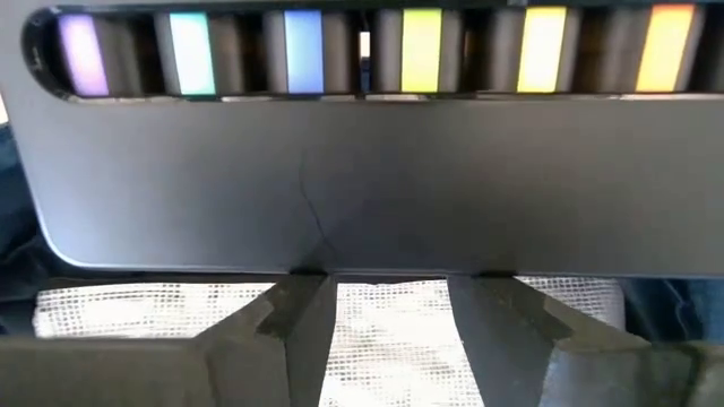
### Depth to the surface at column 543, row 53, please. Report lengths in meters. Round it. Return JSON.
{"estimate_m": 0.07}

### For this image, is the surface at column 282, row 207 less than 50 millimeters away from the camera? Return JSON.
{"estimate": false}

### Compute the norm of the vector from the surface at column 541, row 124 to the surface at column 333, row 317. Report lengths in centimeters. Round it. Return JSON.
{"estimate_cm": 7}

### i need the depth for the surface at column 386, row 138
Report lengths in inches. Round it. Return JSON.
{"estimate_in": 3}

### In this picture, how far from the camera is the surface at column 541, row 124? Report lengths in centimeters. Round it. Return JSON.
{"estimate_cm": 8}

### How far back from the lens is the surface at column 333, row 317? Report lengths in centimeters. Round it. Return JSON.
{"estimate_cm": 9}

